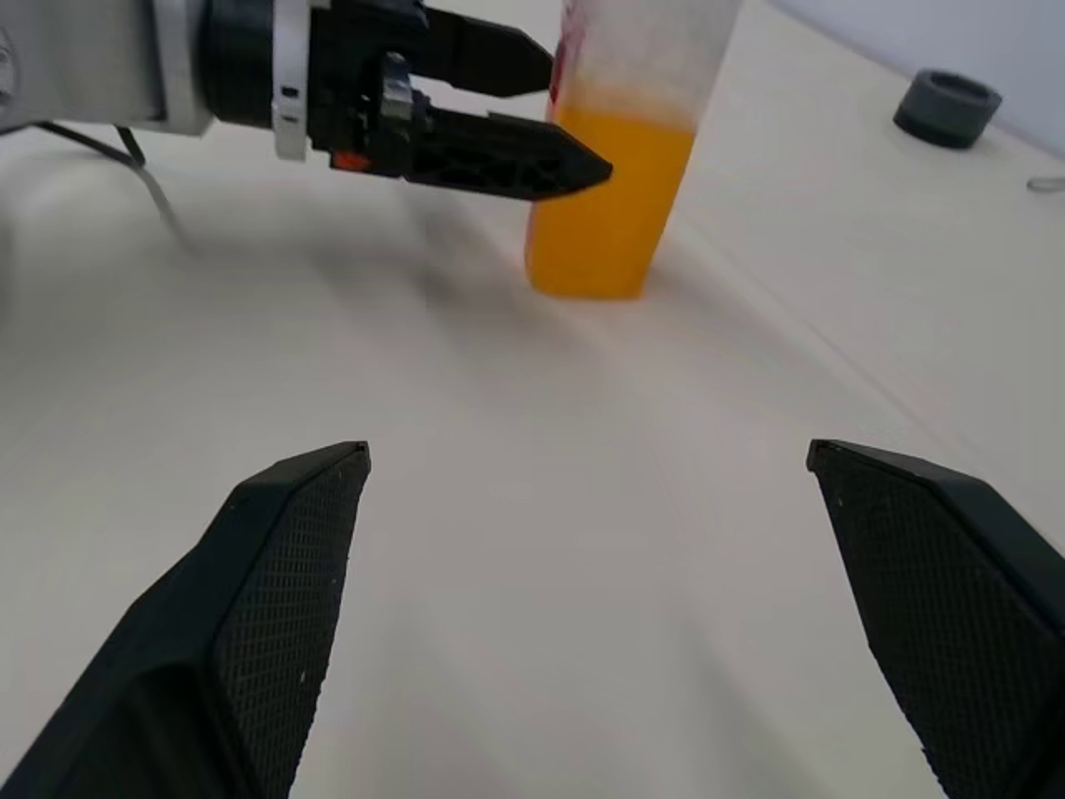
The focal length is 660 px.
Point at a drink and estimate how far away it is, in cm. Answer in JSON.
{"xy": [593, 240], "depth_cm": 26.8}
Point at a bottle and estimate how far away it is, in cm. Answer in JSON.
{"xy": [638, 65], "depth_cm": 23.0}
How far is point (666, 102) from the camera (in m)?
0.239
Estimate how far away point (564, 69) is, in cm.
23.6
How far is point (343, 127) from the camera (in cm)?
22.1
